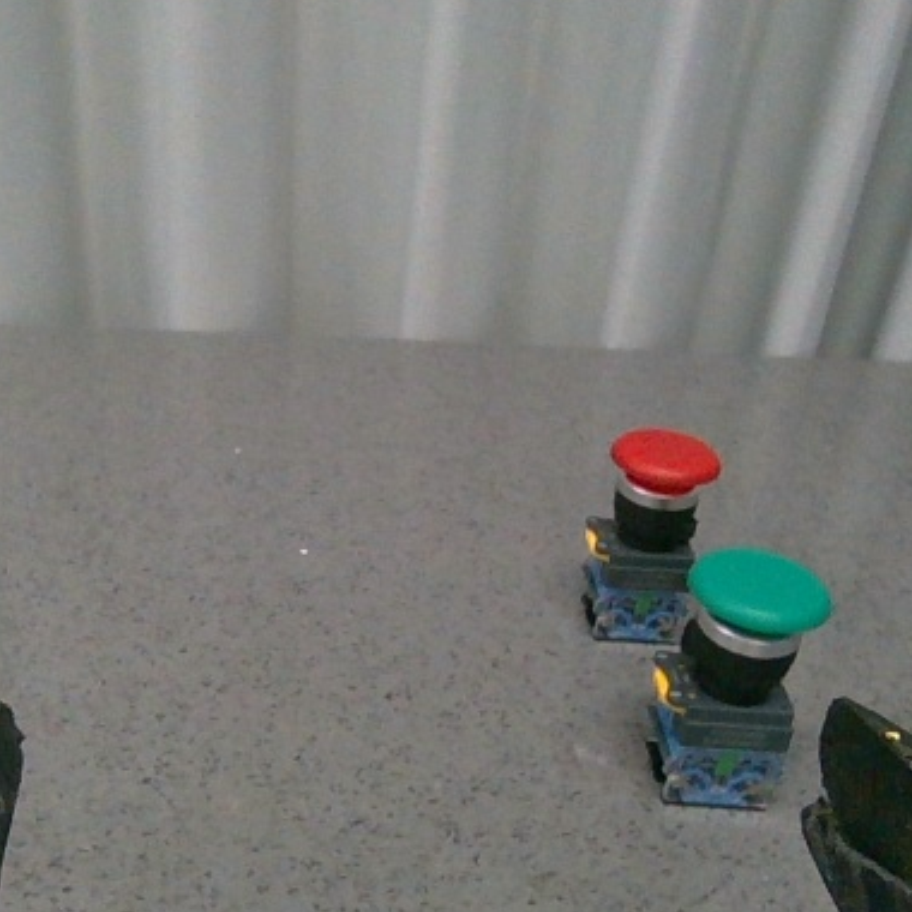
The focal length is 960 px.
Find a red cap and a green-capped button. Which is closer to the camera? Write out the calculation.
Red cap: pixel (673, 464), depth ≈ 33.8 cm
Green-capped button: pixel (759, 591), depth ≈ 26.5 cm
Compare the depths: 26.5 < 33.8
Closer to the camera: green-capped button
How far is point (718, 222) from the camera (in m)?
0.650
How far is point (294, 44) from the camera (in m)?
0.612
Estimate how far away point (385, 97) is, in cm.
61.3
